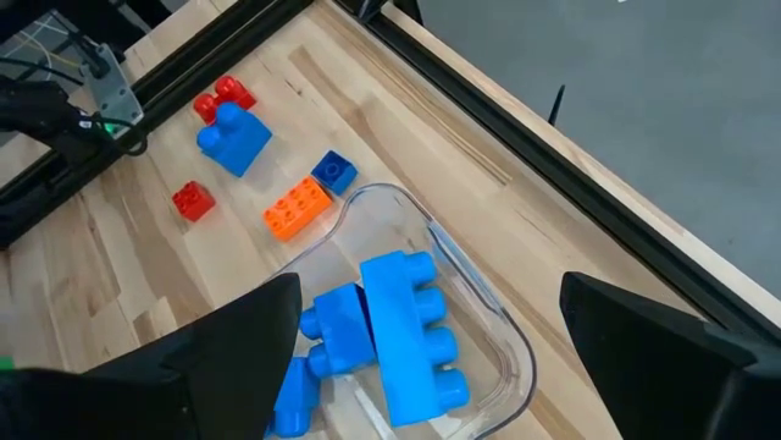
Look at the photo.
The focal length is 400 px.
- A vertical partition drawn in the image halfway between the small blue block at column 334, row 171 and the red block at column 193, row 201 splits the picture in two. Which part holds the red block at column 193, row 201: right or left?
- left
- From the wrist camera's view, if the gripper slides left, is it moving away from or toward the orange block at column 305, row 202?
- toward
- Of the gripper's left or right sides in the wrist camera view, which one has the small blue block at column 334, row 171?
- left
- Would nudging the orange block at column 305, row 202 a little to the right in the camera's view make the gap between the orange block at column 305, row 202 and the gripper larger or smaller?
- smaller
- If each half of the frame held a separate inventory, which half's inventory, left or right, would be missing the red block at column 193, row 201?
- right
